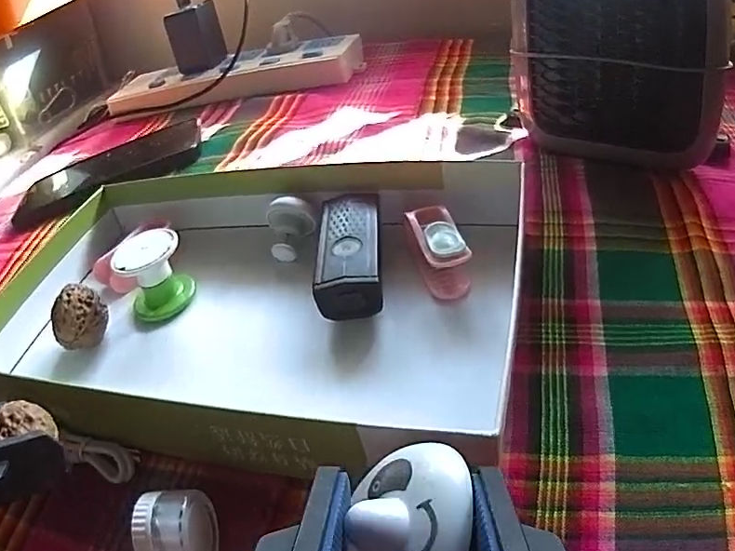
If the phone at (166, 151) were picked up and set down right beside the black remote, would it have moved mostly away from the camera or toward the camera? -> Toward the camera
Tap the black remote on its right side, camera view. Does the black remote end up closer or farther, relative to the phone? -> Closer
Does the phone fail to be farther from the lens than the black remote? -> No
Reading the image line by line, starting at the top like a page of text, which of the phone or the black remote comes later? -> The black remote
From which side should air be blown at the phone to move it away from the photo's middle, left or right? -> Right
